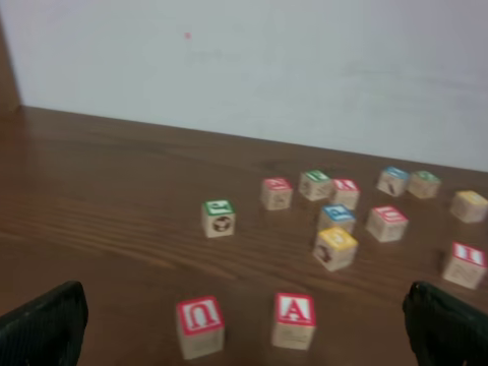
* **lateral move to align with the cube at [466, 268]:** 0.226 m to the right
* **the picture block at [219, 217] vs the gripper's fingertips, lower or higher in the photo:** higher
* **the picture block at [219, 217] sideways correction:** 0.027 m to the left
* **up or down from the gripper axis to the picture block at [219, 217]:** down
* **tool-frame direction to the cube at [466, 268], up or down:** down
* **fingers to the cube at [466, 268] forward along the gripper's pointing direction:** 0.190 m
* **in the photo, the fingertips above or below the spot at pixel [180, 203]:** below
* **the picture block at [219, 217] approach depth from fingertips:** 0.238 m
